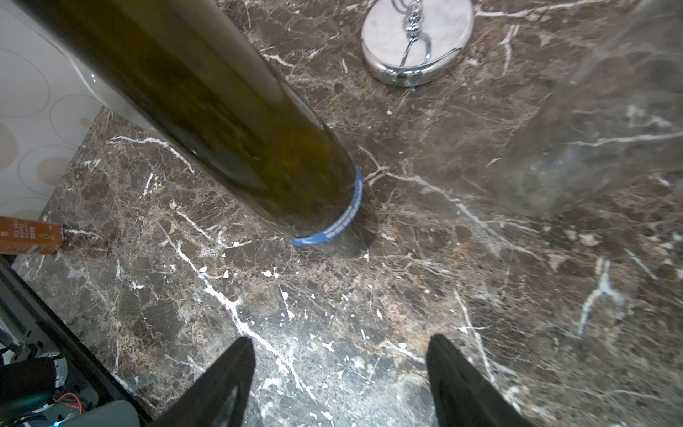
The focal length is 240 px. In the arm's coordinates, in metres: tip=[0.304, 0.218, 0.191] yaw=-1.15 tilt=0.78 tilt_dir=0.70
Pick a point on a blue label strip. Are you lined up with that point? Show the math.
Blue label strip: pixel (335, 228)
Spot straight below the gripper: (385, 309)
Error right in the image ≈ -0.019 m
Error up in the image ≈ 0.057 m
Image right, in the arm's axes = (cos(yaw), sin(yaw)) = (cos(-1.15), sin(-1.15)) = (0.408, -0.913)
Image up, in the arm's axes = (-sin(yaw), cos(yaw)) = (0.913, 0.408)
Move = error right · image right + error up · image up = -0.019 · (0.408, -0.913) + 0.057 · (0.913, 0.408) = (0.044, 0.041) m
Target = tip + move = (0.304, 0.218) + (0.044, 0.041) = (0.348, 0.259) m
Distance to move = √(0.044² + 0.041²) = 0.060 m
Lined up (within 0.02 m)? 0.060 ≥ 0.02, so no
